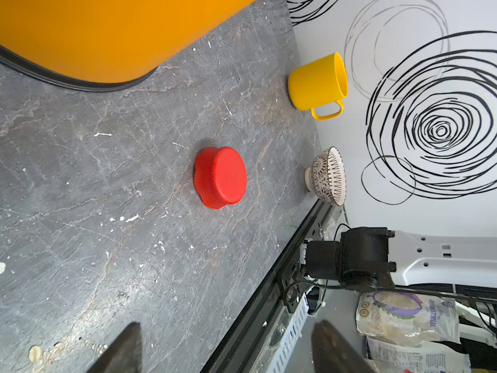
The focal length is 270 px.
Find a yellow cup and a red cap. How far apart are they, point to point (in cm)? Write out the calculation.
Yellow cup: at (319, 80), depth ≈ 49.8 cm
Red cap: at (220, 169), depth ≈ 30.4 cm
Difference across the image ≈ 24.1 cm
Depth difference = 49.8 - 30.4 = 19.4 cm
Distance = sqrt(difference across the image^2 + depth difference^2) = sqrt(24.1^2 + 19.4^2) = 30.9 cm
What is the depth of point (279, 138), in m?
0.496
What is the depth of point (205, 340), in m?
0.296
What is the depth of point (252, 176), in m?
0.409
